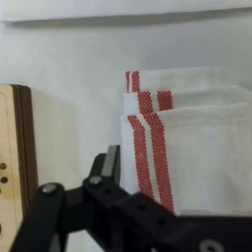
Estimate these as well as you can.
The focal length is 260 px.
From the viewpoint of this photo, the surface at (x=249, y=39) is 0.214 m away.
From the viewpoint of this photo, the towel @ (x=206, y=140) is 0.200 m away.
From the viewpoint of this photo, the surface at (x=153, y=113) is 0.195 m away.
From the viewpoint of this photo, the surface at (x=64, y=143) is 0.248 m away.
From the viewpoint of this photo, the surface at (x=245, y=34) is 0.214 m away.
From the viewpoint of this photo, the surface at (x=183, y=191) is 0.206 m away.
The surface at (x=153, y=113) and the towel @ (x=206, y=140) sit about 0.048 m from each other.
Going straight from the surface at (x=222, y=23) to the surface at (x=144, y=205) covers 0.187 m.
